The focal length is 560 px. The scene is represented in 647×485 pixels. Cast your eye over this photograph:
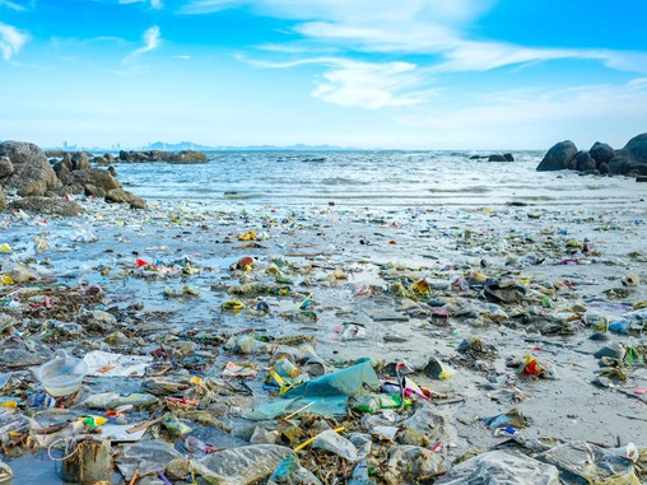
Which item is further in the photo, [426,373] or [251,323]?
[251,323]

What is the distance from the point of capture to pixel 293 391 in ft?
10.5

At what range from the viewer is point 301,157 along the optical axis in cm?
6917

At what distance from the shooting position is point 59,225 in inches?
390

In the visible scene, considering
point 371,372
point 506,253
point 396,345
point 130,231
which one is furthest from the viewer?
point 130,231

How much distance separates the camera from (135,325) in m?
4.43

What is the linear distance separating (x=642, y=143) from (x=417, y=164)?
1449cm

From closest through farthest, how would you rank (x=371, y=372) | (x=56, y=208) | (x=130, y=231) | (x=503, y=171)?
(x=371, y=372), (x=130, y=231), (x=56, y=208), (x=503, y=171)

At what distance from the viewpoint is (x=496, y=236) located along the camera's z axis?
9.71m

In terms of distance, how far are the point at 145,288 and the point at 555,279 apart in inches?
179

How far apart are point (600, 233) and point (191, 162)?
41.1 metres

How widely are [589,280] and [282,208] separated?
8.69 metres

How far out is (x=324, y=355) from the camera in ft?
12.9

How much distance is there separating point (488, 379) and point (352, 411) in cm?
103

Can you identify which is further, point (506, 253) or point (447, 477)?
point (506, 253)

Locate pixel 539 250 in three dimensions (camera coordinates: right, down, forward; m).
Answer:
(3.09, 0.10, 8.39)

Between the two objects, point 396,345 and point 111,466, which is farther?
point 396,345

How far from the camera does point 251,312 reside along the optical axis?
4939mm

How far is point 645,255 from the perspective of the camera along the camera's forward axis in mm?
7925

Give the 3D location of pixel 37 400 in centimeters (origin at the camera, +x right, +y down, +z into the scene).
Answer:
(-154, 85, 290)

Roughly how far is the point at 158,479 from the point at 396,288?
369cm

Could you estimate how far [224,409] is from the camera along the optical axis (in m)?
2.99

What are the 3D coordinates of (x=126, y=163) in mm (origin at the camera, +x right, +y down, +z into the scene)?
(-17104, -6846, 46649)
